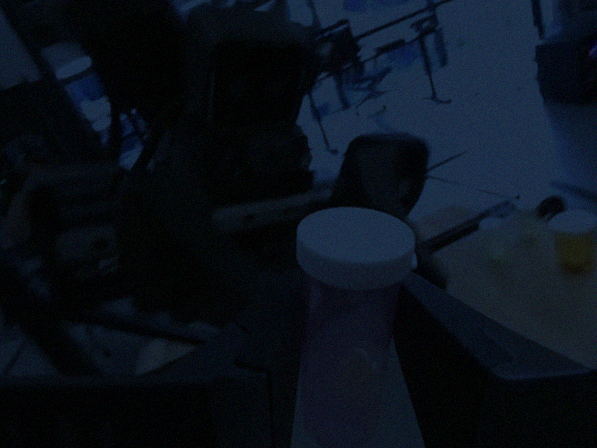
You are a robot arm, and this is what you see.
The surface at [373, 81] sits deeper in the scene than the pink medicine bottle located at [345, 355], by 4.2 m.
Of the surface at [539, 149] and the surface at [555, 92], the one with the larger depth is the surface at [555, 92].
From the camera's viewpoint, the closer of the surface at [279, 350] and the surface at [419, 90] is the surface at [279, 350].
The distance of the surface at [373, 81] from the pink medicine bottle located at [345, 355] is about 4.5 m.
